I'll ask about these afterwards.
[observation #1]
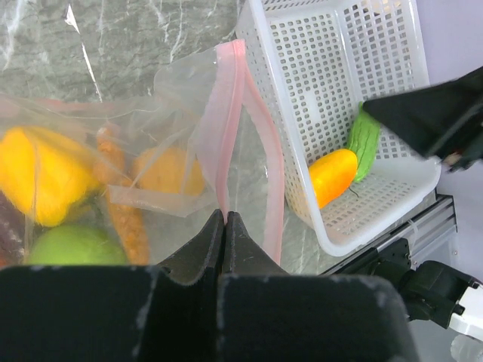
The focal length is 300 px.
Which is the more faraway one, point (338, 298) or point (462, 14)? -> point (462, 14)
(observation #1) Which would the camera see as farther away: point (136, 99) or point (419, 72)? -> point (419, 72)
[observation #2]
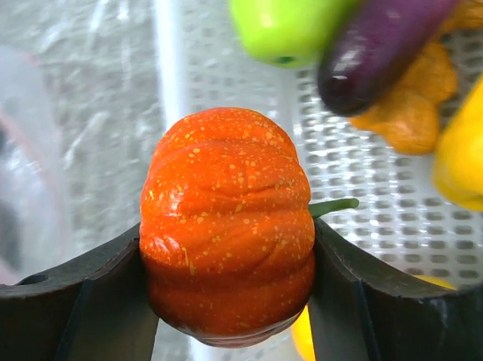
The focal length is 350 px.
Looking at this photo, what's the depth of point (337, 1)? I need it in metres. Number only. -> 0.186
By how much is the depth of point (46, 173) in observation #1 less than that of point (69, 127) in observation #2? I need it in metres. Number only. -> 0.199
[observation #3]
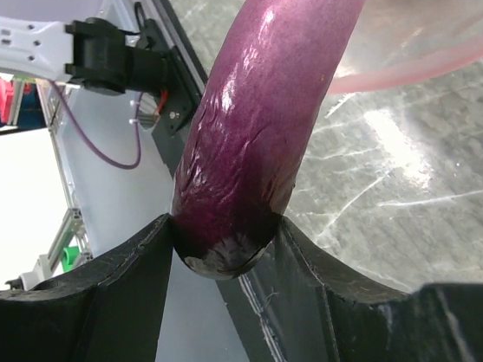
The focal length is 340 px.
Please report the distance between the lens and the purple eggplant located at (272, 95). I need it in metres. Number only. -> 0.111
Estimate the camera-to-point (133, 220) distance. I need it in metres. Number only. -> 0.626
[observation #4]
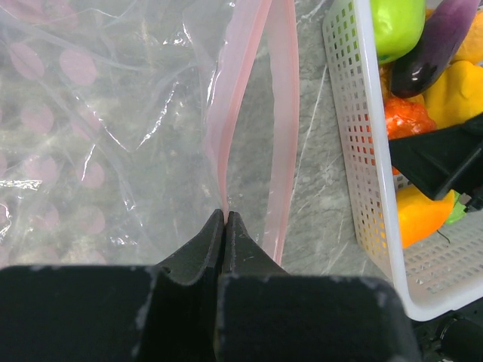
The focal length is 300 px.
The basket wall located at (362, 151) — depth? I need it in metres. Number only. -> 0.281
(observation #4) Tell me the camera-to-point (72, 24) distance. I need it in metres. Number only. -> 0.253
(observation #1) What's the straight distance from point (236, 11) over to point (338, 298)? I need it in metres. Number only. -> 0.427
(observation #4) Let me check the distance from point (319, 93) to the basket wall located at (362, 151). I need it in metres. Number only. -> 0.092
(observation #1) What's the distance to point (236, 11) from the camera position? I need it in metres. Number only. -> 0.385
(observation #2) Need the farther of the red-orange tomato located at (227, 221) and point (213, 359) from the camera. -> point (213, 359)
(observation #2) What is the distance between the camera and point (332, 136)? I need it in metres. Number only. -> 0.258
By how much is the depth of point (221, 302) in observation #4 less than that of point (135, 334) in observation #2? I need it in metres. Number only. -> 0.069
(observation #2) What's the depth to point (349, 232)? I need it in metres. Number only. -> 0.257
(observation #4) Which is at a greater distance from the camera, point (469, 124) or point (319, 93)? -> point (319, 93)
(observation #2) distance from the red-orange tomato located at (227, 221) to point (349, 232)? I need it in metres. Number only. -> 0.185
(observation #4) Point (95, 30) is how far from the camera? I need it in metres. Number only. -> 0.259
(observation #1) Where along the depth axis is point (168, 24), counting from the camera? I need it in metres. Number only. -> 0.345
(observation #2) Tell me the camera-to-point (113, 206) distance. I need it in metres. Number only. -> 0.405
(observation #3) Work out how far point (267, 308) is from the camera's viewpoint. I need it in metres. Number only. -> 0.389
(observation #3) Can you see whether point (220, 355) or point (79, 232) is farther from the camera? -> point (79, 232)
